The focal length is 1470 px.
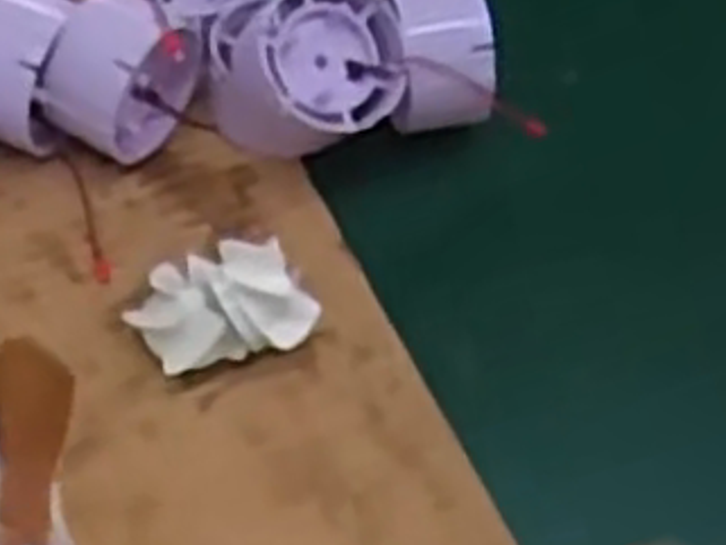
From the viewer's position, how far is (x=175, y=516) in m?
0.392

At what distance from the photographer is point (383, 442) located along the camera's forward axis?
410 millimetres

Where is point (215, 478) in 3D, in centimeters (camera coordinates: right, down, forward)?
(-4.0, 5.6, 40.1)

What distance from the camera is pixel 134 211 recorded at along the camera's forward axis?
44.5 centimetres

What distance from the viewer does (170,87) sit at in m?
0.460

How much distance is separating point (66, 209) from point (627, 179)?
7.11 inches

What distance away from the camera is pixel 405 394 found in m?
0.420

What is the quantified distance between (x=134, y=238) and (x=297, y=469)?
0.292ft

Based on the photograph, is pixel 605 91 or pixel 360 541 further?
pixel 605 91

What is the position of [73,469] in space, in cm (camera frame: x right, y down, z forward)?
(-7.9, 5.3, 39.5)

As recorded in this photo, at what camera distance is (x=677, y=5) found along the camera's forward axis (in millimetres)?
488

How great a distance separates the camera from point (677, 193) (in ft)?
1.606

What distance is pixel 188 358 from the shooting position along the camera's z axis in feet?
1.340

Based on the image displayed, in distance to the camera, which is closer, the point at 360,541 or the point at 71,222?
the point at 360,541

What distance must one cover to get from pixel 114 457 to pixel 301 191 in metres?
0.107

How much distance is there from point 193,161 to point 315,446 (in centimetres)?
10.3

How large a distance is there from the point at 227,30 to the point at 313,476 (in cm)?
14.2

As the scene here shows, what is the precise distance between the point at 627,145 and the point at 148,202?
0.512 feet

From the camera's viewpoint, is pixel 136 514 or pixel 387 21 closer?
pixel 136 514

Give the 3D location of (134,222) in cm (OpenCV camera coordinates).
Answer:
(-6.9, -1.5, 44.2)

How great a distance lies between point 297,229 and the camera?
1.473 ft
